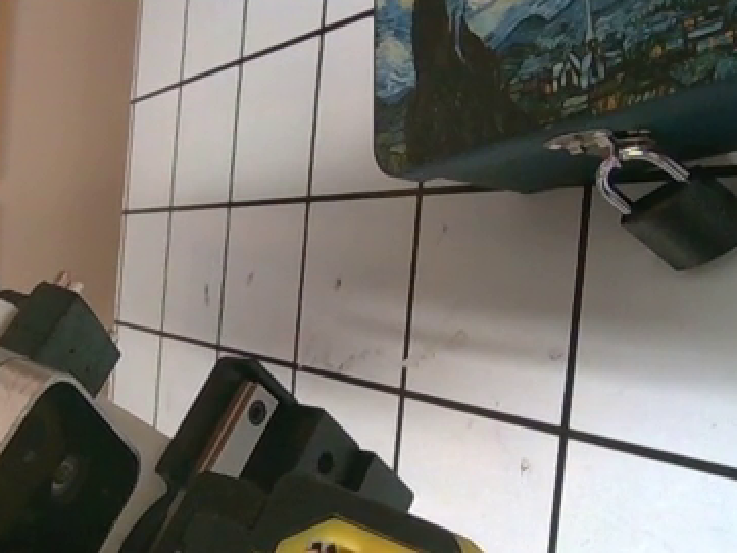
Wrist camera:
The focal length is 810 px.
In this picture, how far from the camera is the padlock at (x=691, y=217)?
A) 129 mm B) 265 mm C) 547 mm
Answer: B
Distance of point (x=101, y=333) from the lens?
A) 80 mm B) 144 mm C) 259 mm D) 44 mm
Answer: B
From this vantage point, how far off is point (x=368, y=133)?
A) 874 mm B) 441 mm C) 112 mm D) 223 mm
Answer: B
What's the as-the-crow-flies distance from point (x=721, y=286) to the padlock at (x=691, y=217)?
A) 64 mm B) 15 mm C) 31 mm D) 132 mm
Answer: C
Quick one: point (x=178, y=217) or point (x=558, y=180), which is farther out from the camera?
A) point (x=558, y=180) B) point (x=178, y=217)
Answer: B
Depth reading at point (x=721, y=286)?
A) 147 mm B) 279 mm
Answer: B
